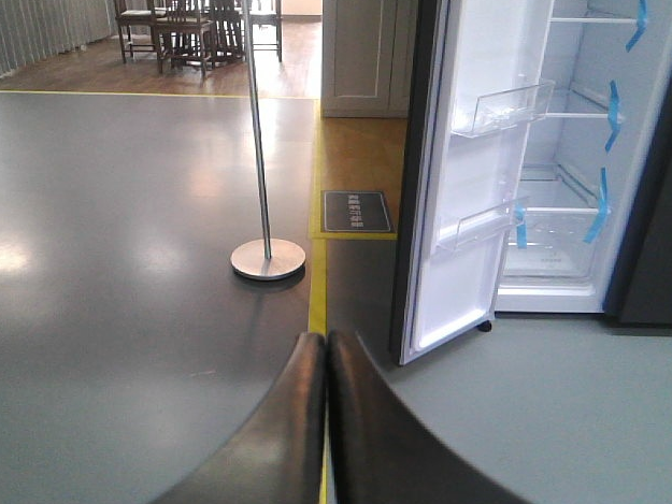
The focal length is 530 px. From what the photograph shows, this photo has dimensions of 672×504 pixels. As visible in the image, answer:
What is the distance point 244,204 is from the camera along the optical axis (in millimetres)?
2435

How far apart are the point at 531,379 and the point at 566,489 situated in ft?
1.10

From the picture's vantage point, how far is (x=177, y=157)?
3.00m

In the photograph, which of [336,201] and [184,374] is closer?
[184,374]

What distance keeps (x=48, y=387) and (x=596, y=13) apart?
6.259 ft

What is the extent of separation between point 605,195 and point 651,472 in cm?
76.7

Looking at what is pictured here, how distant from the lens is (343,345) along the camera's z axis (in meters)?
0.11

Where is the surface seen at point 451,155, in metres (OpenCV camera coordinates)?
(0.253, -0.213, 1.168)

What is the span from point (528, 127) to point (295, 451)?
4.381 ft

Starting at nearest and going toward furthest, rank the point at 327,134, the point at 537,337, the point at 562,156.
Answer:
the point at 537,337 → the point at 562,156 → the point at 327,134

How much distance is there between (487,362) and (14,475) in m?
1.18

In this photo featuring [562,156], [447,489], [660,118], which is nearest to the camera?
[447,489]

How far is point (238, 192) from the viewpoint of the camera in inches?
100.49

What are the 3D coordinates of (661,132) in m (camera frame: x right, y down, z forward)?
(0.841, -0.309, 1.388)

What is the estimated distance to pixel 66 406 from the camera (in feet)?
4.40

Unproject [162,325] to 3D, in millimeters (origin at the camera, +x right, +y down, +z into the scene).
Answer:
(-532, 224, 1637)

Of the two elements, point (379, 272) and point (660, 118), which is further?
point (379, 272)

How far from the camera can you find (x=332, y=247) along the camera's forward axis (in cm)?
208.7

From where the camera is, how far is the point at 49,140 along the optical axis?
10.586ft

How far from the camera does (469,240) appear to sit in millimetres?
1320

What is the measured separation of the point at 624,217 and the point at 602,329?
13.93 inches

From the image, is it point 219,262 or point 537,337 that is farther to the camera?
point 219,262

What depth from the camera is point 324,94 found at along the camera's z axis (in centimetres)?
385.9
